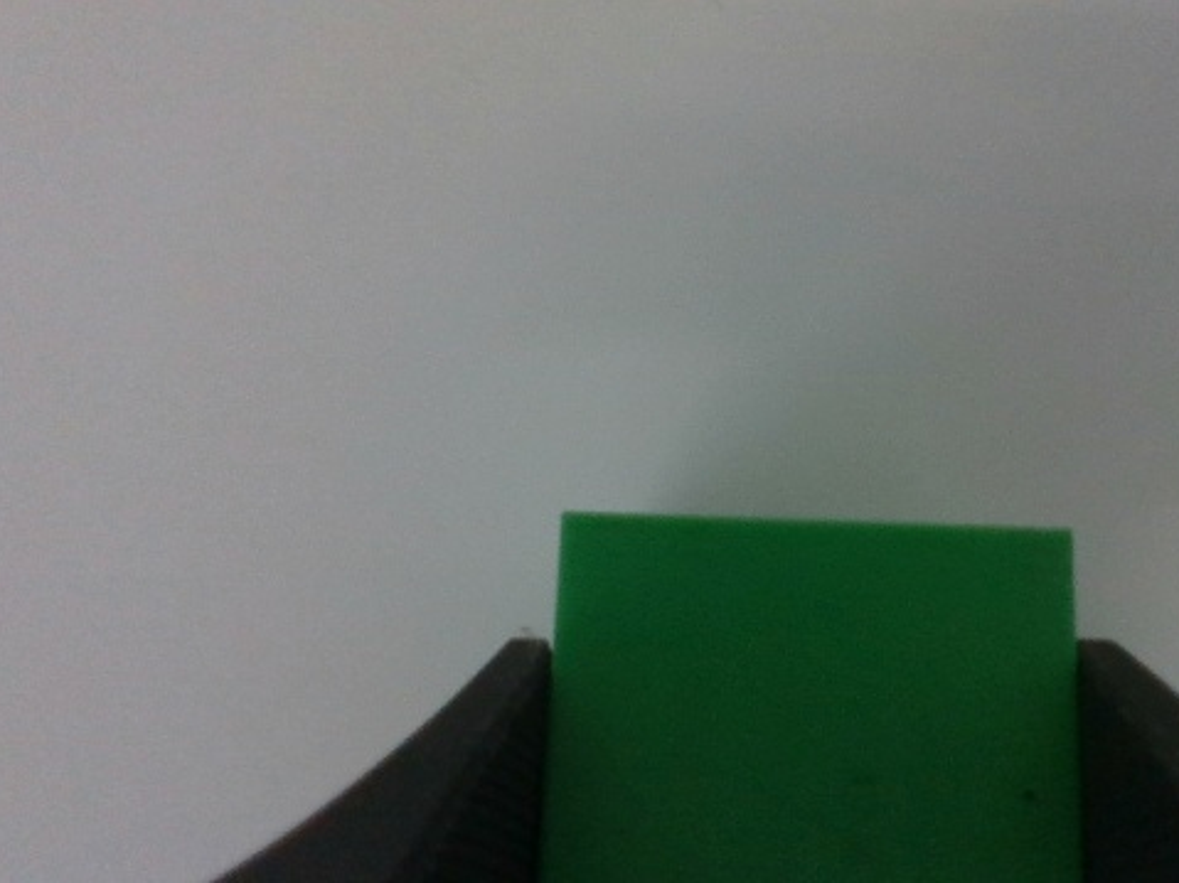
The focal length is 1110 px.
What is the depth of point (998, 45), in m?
0.171
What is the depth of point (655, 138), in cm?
16.7
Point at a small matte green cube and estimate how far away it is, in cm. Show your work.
Pixel: (818, 712)
Opposite edges: (552, 698), (1071, 698)
Span in the image = 1071 − 552 = 519 px
Physical span ≈ 5.2 cm
Depth = focal length × physical span ÷ span in the image = 1110 × 5.2 ÷ 519 = 11.1 cm
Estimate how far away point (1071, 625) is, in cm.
11.9
